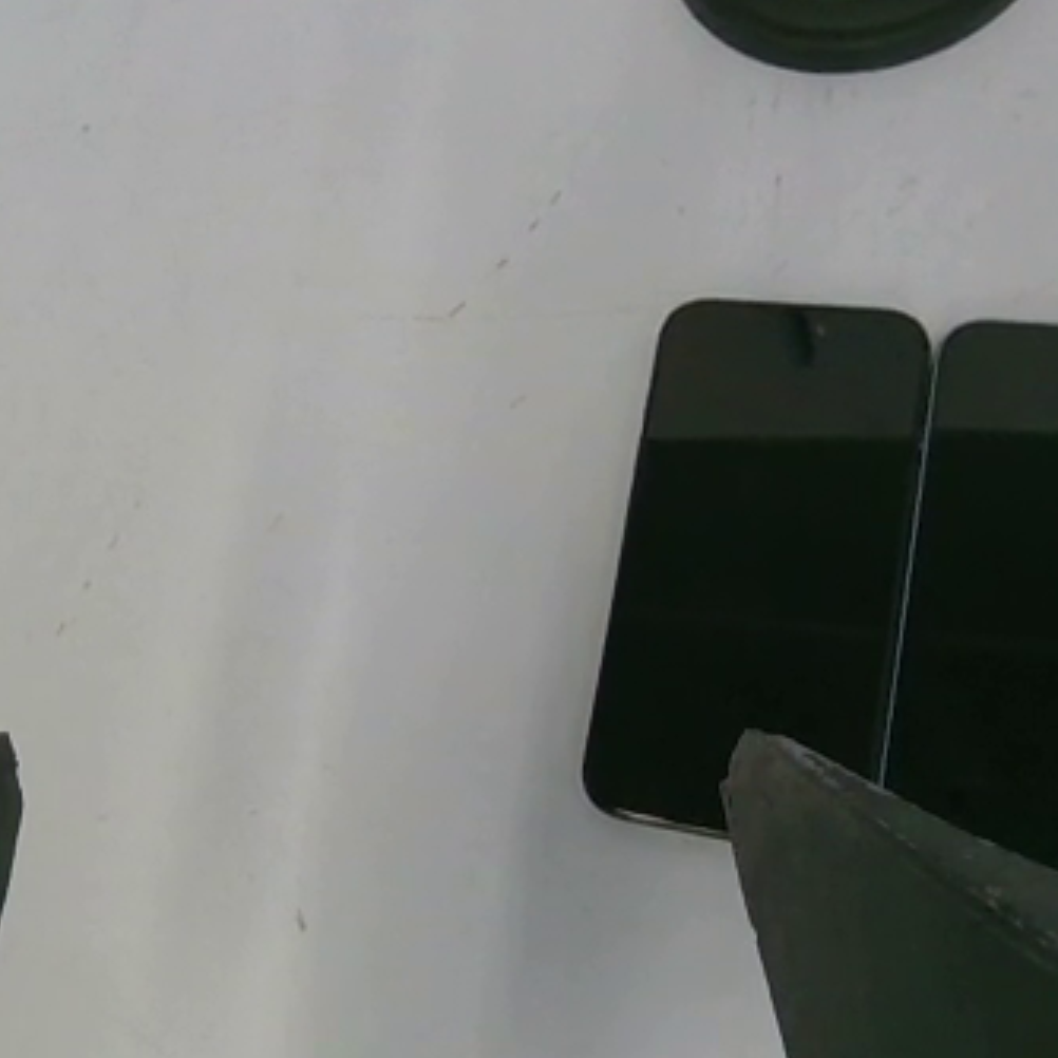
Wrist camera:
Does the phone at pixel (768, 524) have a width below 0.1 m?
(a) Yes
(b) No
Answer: (a) Yes
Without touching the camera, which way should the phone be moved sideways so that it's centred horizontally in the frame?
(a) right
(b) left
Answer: (b) left
